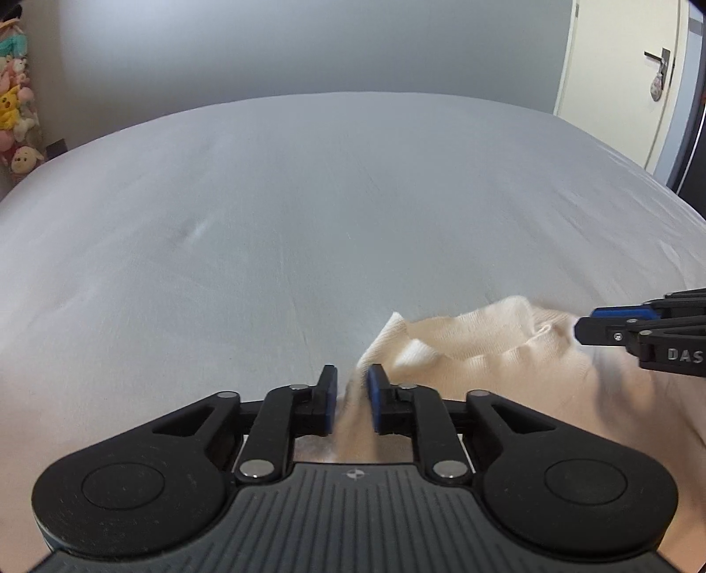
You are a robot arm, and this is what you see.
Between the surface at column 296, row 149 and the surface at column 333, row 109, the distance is 256 mm.
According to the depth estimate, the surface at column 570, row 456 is 55 mm from the camera.
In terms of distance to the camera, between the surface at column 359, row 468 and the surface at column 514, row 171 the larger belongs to the surface at column 514, row 171.
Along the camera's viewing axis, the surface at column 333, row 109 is 634 mm out.
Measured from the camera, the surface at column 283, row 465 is 62 mm away.
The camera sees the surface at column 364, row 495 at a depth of 54 mm.
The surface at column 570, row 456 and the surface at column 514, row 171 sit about 504 mm from each other.
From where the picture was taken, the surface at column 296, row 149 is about 458 mm away.
